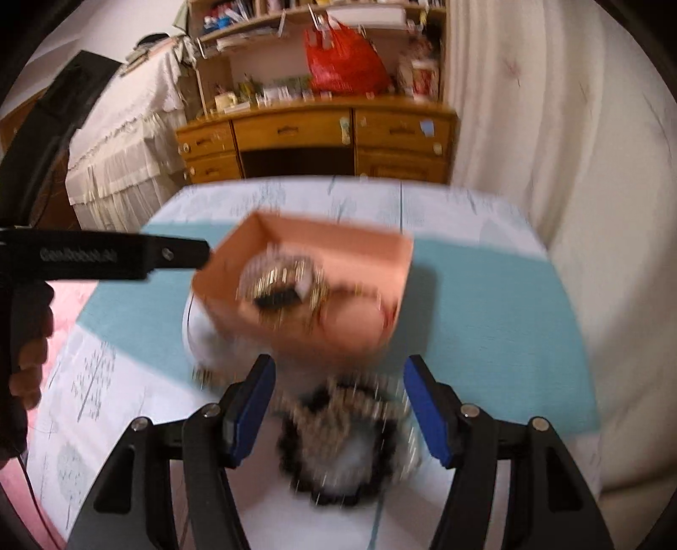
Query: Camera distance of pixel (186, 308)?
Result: 244 mm
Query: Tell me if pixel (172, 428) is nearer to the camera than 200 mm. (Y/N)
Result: Y
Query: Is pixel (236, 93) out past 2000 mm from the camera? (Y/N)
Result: N
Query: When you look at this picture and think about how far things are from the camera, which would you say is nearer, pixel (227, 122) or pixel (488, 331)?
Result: pixel (488, 331)
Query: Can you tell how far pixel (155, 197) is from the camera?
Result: 1036 mm
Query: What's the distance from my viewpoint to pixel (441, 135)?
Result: 716 mm
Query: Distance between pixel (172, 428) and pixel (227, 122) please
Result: 1126 mm
